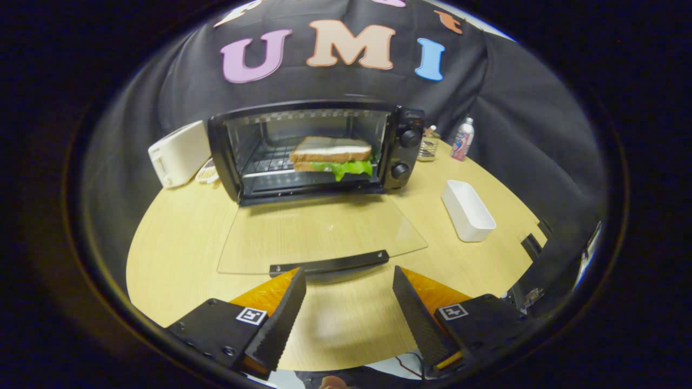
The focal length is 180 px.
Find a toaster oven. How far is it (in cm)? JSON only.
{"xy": [258, 133], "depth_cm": 32.4}
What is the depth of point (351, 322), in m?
0.158
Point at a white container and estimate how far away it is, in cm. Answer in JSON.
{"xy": [472, 231], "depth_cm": 24.5}
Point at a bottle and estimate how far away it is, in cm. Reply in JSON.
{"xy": [465, 133], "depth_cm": 49.3}
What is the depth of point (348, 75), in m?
0.518
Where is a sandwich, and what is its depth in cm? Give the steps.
Location: (339, 155)
Edges: (289, 155), (371, 162)
Size in the image = √((371 - 289)² + (162 - 155)²) = 82 px
True size ≈ 11.5 cm
Depth = focal length × true size / size in the image = 180 × 11.5 / 82 = 25.2 cm
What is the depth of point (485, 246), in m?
0.259
